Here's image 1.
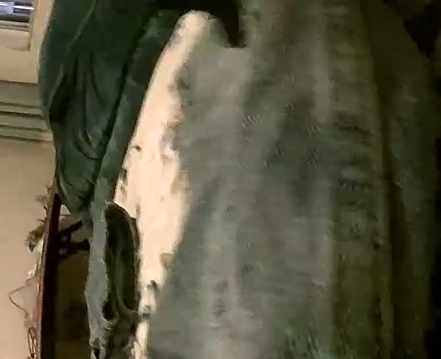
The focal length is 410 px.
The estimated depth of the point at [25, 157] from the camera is 2.20 m.
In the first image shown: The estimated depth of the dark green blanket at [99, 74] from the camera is 0.81 m.
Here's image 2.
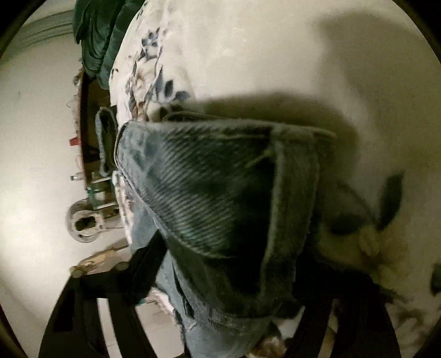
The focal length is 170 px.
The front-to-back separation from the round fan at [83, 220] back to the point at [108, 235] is 0.24 m.
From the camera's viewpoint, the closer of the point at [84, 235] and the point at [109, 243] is the point at [84, 235].
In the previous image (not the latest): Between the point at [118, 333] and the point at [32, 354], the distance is 1.40 m.
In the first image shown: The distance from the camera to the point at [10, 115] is 1.95 m.
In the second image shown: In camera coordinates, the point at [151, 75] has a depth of 0.13 m.
